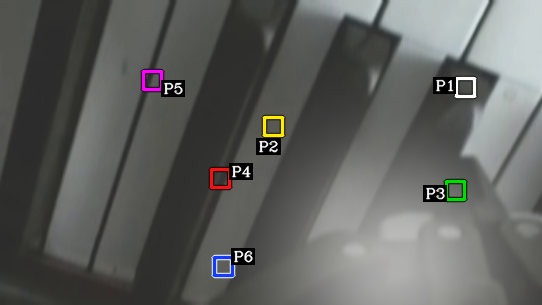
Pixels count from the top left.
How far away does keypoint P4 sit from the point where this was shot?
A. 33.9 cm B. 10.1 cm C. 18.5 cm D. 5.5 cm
C
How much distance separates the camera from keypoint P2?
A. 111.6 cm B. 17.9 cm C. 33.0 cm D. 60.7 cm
B
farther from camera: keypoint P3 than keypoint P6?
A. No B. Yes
A
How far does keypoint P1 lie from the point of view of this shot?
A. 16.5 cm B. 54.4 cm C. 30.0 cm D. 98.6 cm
A
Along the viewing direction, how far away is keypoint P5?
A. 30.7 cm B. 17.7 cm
B
